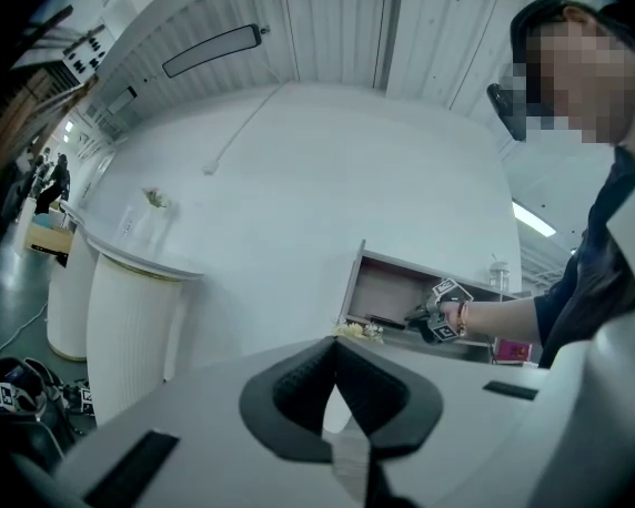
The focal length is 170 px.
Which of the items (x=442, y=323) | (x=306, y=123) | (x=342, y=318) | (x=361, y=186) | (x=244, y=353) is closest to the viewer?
(x=442, y=323)

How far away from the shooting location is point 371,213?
2.407ft

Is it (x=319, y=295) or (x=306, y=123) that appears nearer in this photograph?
(x=319, y=295)

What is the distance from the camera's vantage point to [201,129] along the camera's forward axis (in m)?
1.115

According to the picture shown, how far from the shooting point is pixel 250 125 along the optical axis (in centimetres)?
102.1

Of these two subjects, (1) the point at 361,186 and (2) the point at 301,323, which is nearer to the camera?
(2) the point at 301,323

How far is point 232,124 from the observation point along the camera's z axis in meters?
1.059

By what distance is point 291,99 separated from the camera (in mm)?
1093

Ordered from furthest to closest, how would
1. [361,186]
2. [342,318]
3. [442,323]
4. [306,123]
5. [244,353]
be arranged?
1. [306,123]
2. [361,186]
3. [244,353]
4. [342,318]
5. [442,323]

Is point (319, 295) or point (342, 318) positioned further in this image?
point (319, 295)

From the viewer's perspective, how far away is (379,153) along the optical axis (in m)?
0.832

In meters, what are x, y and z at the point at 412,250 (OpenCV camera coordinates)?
(0.416, -0.017, 0.668)

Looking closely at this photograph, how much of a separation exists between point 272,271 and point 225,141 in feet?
3.413

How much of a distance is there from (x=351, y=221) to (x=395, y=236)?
211 millimetres

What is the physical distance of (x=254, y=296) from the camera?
0.683m

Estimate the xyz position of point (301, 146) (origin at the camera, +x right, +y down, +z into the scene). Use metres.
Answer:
(-0.104, -0.636, 0.896)

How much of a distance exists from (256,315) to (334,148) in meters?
0.960

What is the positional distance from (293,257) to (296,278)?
3.63 inches

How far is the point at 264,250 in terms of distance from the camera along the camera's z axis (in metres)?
0.735

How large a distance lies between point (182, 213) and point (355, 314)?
110.2cm

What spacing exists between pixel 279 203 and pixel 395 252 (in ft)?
1.935

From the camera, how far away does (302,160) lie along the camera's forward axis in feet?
2.830

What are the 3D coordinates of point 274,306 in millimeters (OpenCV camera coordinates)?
(-176, 215, 663)
